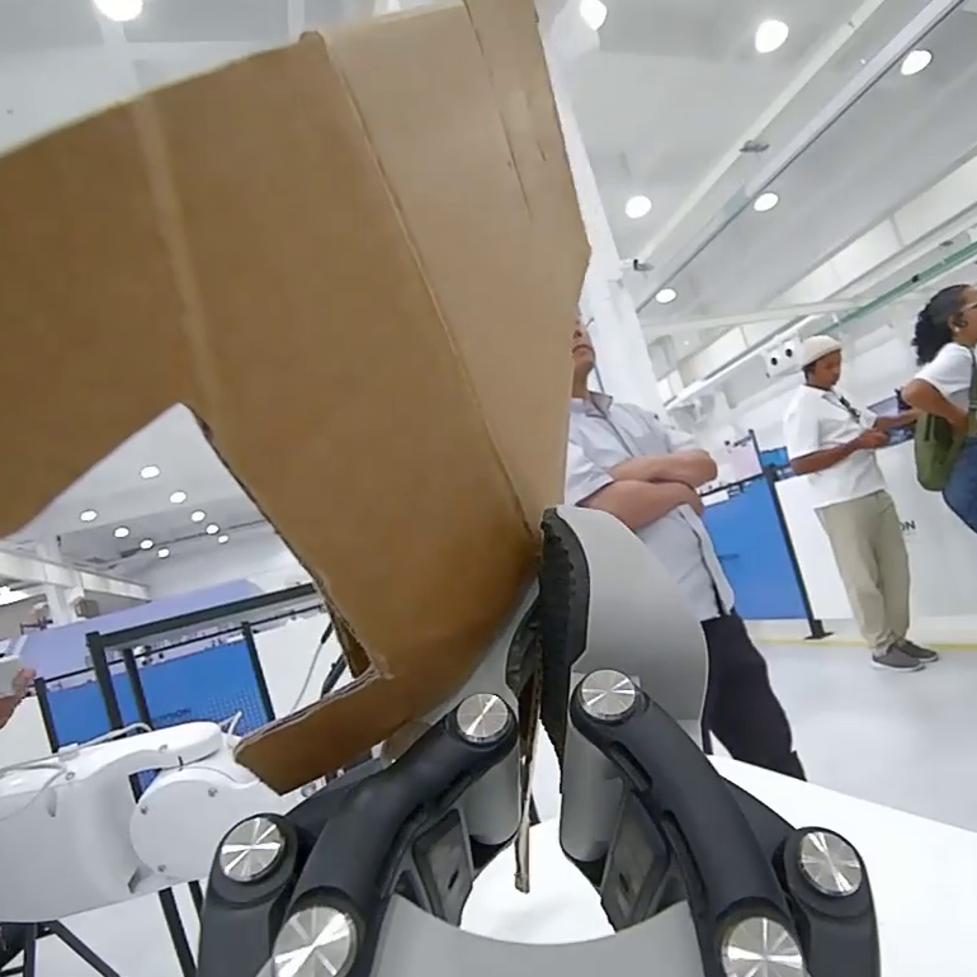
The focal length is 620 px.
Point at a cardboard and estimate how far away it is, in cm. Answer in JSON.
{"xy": [333, 242], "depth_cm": 7.7}
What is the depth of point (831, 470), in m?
2.958
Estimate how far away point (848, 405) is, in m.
3.005
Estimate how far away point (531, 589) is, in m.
0.118
